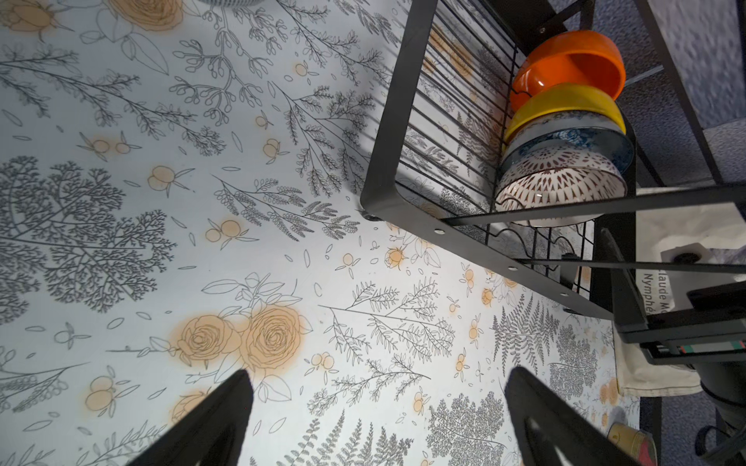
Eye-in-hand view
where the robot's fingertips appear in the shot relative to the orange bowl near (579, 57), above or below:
Below.
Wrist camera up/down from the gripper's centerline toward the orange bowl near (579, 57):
Up.
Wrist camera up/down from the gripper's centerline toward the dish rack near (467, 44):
Up.
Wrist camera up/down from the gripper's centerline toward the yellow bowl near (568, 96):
Up.
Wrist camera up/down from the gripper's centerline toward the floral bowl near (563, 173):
Up.
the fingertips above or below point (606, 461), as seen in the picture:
Above.
